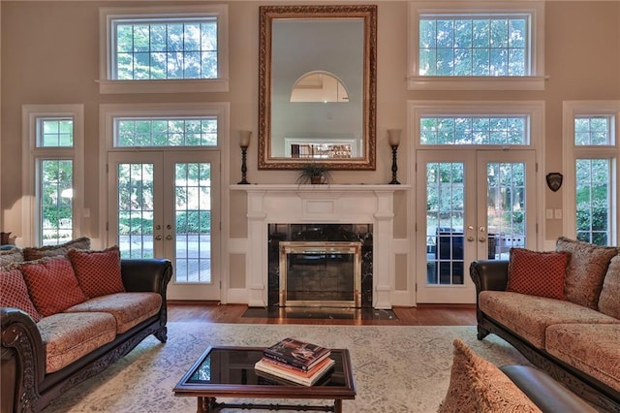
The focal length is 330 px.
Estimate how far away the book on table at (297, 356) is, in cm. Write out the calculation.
Edge pixels: (263, 355), (330, 351)
True size: about 34.9 cm
Apparent size = sqrt((330 - 263)^2 + (355 - 351)^2) = 67 px
Distance = focal length * true size / apparent size = 330 * 34.9 / 67 = 171.9 cm
